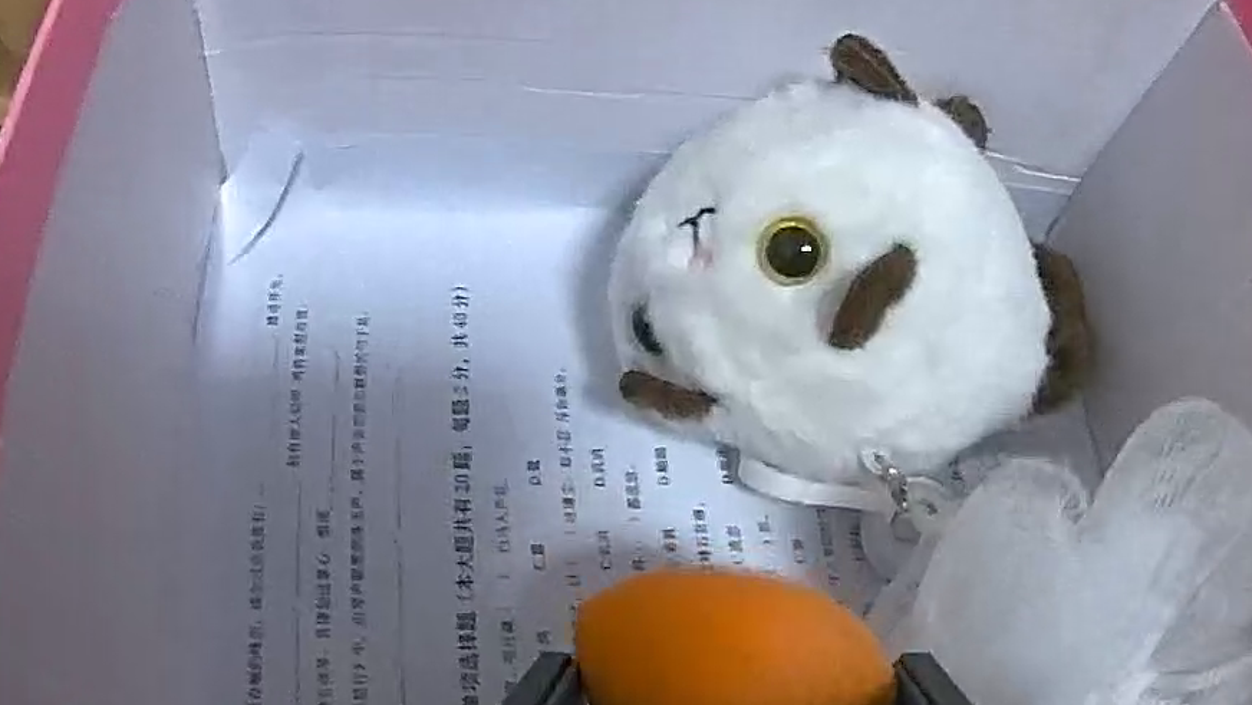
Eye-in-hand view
Operator: If you rotated this photo by 180 degrees, would the orange sponge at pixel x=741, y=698 be the higher of the two, compared with the white plush toy?
Robot: yes
Operator: If this photo were rotated 90 degrees clockwise, would the white plush toy end up nearer the bottom or top?
Robot: bottom
Operator: Suppose the white plush toy gets flicked horizontally so it leaves the picture as soon as possible. Does it go right or left?
Robot: right
